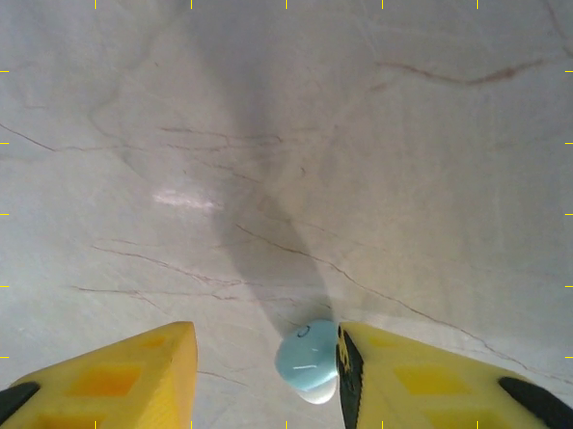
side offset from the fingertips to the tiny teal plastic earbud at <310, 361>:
right by 1.2 cm
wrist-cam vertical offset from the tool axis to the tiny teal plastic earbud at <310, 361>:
down by 1.1 cm
